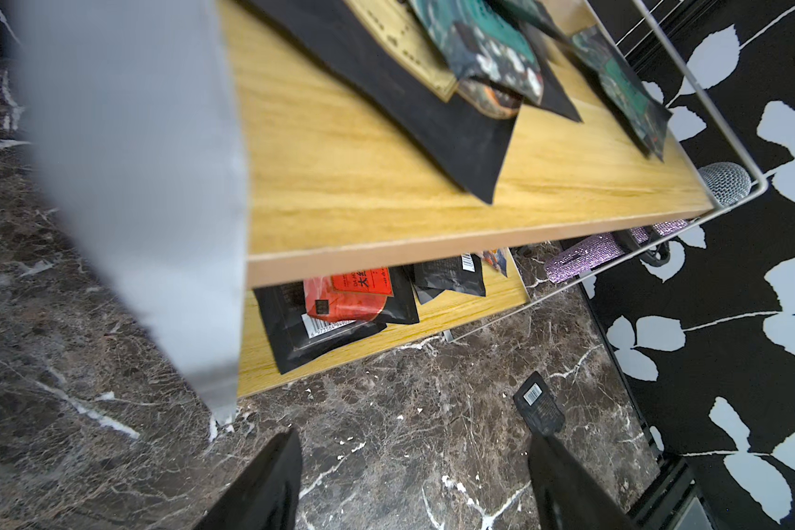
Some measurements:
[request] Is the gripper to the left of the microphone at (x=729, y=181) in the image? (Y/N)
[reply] Y.
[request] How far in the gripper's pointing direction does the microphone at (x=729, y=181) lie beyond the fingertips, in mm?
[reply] 256 millimeters ahead.
